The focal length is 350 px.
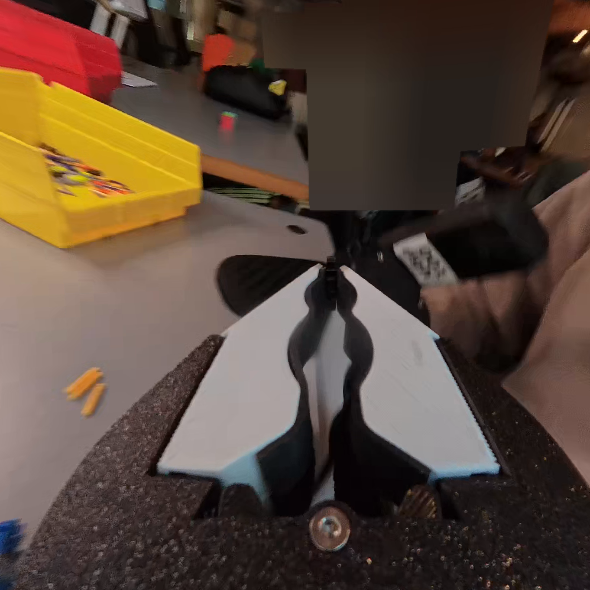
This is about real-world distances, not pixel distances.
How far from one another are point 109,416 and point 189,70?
4905mm

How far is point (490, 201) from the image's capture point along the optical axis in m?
0.17

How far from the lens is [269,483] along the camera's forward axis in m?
0.07

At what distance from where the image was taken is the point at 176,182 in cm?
53.9

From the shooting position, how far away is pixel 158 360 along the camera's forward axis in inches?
12.09

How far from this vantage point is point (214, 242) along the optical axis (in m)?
0.53

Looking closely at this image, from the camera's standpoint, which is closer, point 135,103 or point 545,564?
point 545,564

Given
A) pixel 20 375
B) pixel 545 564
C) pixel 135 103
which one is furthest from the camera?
pixel 135 103

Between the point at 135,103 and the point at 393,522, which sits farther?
the point at 135,103

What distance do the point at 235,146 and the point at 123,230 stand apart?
47.9 cm

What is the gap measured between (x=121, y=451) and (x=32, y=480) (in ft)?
0.63

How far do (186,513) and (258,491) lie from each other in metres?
0.01

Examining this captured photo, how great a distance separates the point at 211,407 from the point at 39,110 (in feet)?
2.27

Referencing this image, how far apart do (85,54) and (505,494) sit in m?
0.93

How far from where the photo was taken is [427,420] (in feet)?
0.23

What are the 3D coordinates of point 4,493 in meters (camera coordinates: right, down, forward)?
(-0.152, 0.106, 0.202)

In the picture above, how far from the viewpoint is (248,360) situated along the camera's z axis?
90mm

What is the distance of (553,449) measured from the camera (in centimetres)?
6.1

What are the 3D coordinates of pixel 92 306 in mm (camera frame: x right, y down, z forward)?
(-181, 11, 343)

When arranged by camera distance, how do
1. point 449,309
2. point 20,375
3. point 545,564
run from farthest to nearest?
1. point 449,309
2. point 20,375
3. point 545,564

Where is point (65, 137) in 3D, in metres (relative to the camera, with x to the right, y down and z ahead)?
(-0.344, -0.239, 0.589)

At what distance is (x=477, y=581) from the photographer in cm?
4.3
